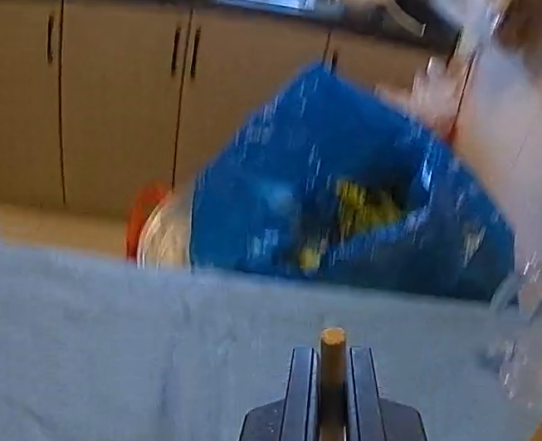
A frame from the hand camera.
[request] Point (412, 301) or point (87, 95), farther from camera?
[reply] Point (87, 95).
[request] Say the depth of point (224, 351).
[reply] Approximately 42.5 cm.
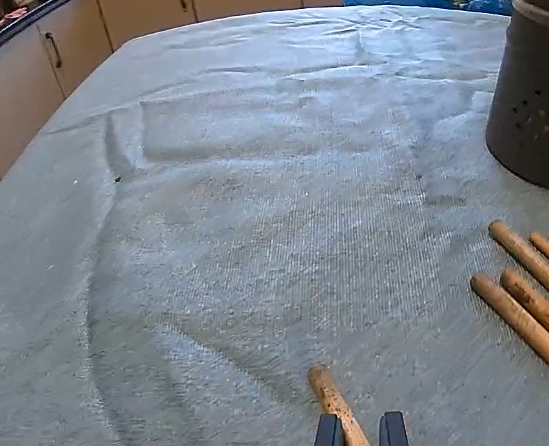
[request] Point (215, 259) or point (208, 390), farther from camera?
[reply] Point (215, 259).
[request] Say the depth of point (408, 232).
[reply] Approximately 17.7 cm.
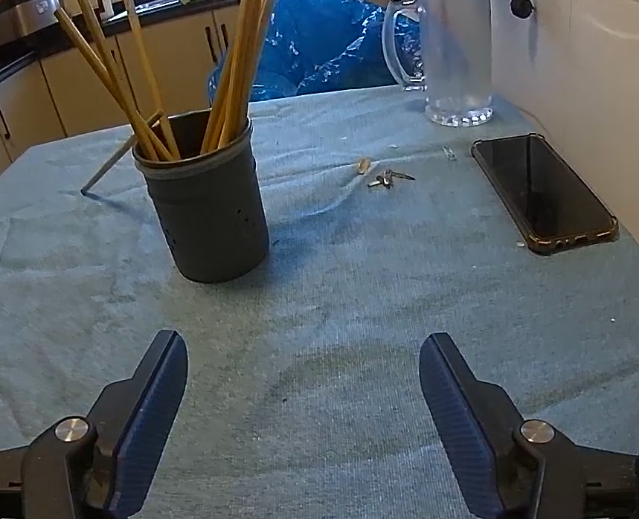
[request] Point (210, 113) or point (120, 33), farther from camera?
[reply] Point (120, 33).
[request] Say the depth of point (181, 36).
[reply] Approximately 135.9 cm.
